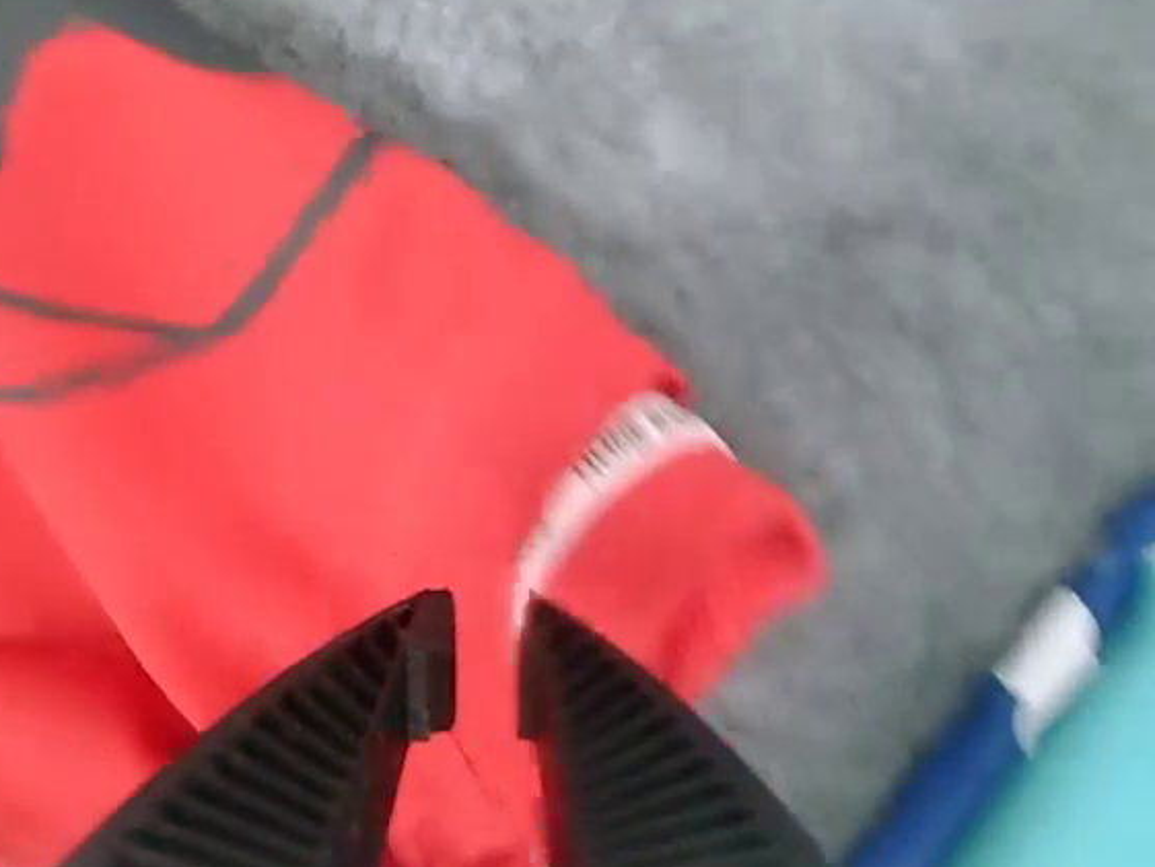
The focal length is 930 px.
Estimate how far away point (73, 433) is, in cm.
15.9
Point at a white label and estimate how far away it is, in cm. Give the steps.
Position in the image: (649, 431)
Endpoints: (516, 564), (692, 415)
Apparent size = sqrt((692 - 516)**2 + (564 - 415)**2) = 231 px
Real size ~ 4.1 cm
Depth = focal length * real size / apparent size = 930 * 4.1 / 231 = 16.5 cm
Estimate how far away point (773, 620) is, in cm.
18.6
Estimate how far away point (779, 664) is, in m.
0.19
